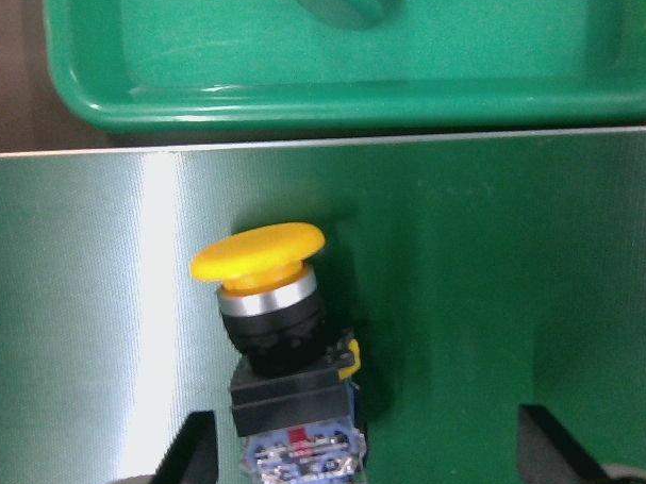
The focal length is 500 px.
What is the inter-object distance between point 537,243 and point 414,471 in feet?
0.28

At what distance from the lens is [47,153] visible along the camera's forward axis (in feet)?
0.52

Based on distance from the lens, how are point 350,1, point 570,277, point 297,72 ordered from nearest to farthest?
1. point 570,277
2. point 350,1
3. point 297,72

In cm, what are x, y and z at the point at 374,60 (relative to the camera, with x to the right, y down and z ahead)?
(2.1, -7.7, 20.8)

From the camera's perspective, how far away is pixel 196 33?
0.21m

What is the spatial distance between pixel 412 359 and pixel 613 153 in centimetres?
8.7

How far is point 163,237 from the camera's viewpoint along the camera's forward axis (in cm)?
15.9

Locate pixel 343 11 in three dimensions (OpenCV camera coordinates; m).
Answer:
(0.008, -0.089, 0.191)

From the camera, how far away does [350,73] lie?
8.25 inches

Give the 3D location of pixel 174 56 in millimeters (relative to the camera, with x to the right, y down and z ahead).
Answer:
(-64, -80, 214)

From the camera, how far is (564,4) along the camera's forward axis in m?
0.20

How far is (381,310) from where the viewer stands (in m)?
0.16

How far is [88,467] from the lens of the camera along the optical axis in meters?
0.17

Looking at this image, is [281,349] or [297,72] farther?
[297,72]

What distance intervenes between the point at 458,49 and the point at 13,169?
172 mm

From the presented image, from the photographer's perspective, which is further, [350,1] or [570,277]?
[350,1]

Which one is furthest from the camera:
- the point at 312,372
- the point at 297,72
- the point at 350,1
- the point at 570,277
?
the point at 297,72

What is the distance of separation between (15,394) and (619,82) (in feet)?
0.81

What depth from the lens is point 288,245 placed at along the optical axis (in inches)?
5.23

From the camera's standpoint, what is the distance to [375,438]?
163 mm

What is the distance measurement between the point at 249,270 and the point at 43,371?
93mm

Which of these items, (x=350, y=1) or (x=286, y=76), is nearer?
(x=350, y=1)

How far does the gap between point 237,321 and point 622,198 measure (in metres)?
0.12
